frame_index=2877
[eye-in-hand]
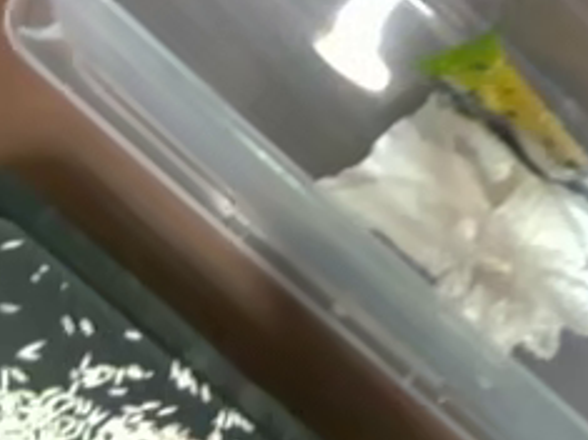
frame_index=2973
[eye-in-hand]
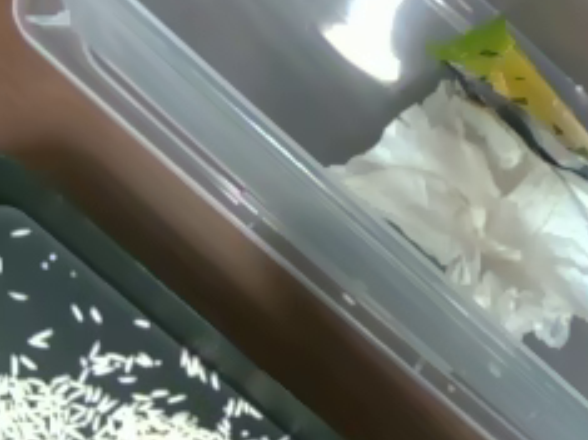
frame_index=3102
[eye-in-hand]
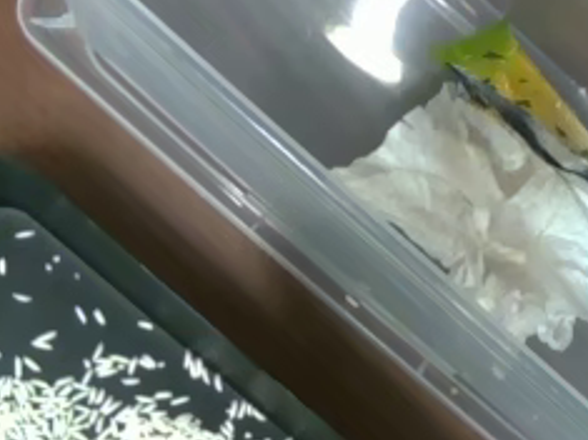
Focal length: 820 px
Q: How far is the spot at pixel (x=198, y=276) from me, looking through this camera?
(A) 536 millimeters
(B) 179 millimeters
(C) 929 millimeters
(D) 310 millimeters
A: D
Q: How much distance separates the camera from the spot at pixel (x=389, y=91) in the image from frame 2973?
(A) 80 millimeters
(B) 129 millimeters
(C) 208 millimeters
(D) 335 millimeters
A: D
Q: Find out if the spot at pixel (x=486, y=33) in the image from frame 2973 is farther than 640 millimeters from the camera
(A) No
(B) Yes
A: A
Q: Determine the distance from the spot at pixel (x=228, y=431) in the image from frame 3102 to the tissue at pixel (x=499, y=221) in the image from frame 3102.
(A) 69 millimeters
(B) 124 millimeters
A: B
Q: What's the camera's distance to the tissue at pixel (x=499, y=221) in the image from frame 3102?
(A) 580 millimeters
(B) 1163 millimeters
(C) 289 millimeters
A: C
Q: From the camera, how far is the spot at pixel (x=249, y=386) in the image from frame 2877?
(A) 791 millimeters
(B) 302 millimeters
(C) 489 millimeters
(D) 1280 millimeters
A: B
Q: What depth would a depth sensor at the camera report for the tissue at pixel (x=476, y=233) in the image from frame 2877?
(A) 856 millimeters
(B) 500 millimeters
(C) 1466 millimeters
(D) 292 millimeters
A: D
